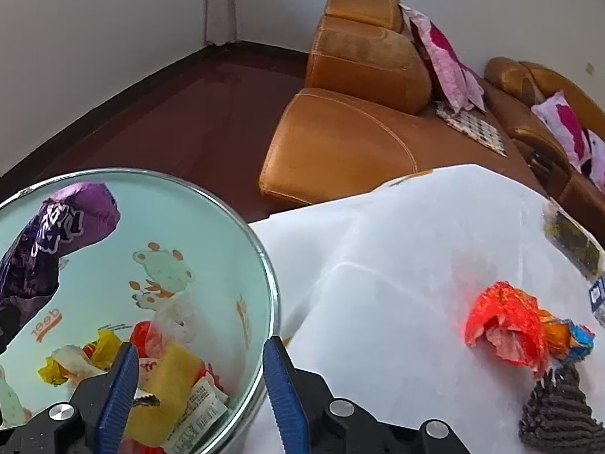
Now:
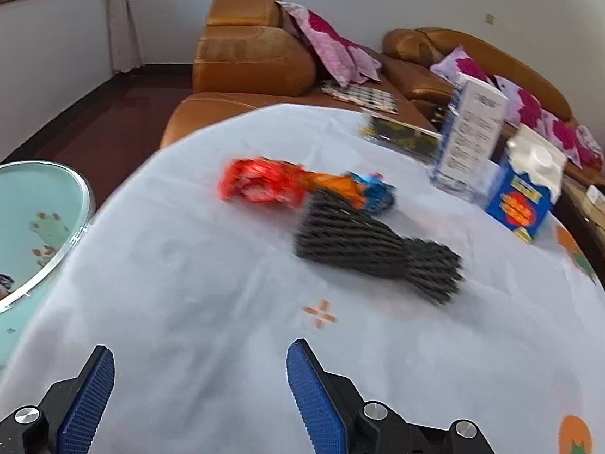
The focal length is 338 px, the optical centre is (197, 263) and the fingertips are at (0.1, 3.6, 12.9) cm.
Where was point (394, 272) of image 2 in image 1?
out of view
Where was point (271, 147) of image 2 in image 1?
[487, 247]
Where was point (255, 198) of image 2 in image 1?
[505, 356]
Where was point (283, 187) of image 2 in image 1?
[536, 349]
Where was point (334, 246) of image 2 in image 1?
[560, 440]
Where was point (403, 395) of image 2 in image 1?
out of view
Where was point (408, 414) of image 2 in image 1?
out of view
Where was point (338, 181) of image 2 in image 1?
[557, 327]
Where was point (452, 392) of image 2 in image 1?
out of view
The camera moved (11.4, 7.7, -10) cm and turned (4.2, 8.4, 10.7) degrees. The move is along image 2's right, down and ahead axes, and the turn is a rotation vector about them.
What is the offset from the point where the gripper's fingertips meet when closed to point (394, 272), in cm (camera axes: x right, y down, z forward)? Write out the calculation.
In image 1: out of view, so can't triangulate
Estimated depth ≈ 19.7 cm
Right of the camera ≈ 13.2 cm
Down from the camera ≈ 0.6 cm
Offset = (right, down, depth) - fingertips = (13.2, 0.6, 19.7) - (0.1, 3.6, 12.9) = (13.1, -3.0, 6.8) cm
Would closing now pinch that exact spot? no
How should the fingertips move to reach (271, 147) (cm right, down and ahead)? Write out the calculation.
In image 1: (487, 247)
Lens distortion: too large to triangulate
Estimated depth ≈ 31.7 cm
Right of the camera ≈ 7.4 cm
Down from the camera ≈ -11.5 cm
Offset = (right, down, depth) - fingertips = (7.4, -11.5, 31.7) - (0.1, 3.6, 12.9) = (7.3, -15.1, 18.8) cm
Would closing now pinch that exact spot? no
